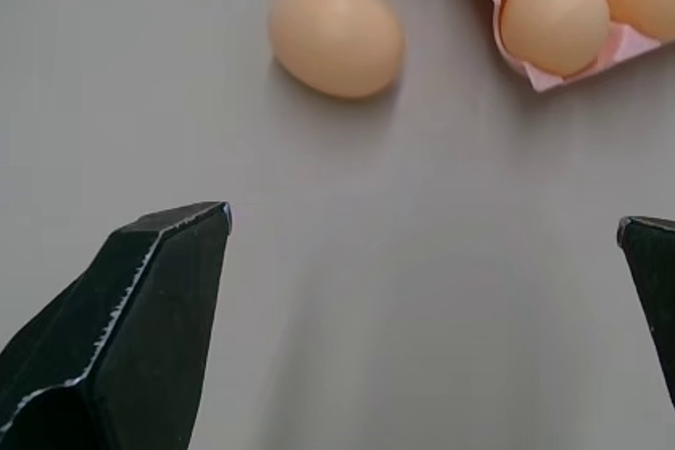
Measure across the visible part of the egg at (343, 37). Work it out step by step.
Real size ≈ 4.6 cm
Endpoints: (269, 37), (403, 37)
Apparent size = 403 - 269 = 134 px
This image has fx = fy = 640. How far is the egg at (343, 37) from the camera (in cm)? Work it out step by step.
Distance from the camera = focal length · real size / apparent size = 640 · 4.6 / 134 = 22.0 cm
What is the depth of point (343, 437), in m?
0.199
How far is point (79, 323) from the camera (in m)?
0.062
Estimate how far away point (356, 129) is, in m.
0.230
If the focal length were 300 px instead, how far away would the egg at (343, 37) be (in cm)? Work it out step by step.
Distance from the camera = focal length · real size / apparent size = 300 · 4.6 / 134 = 10.3 cm
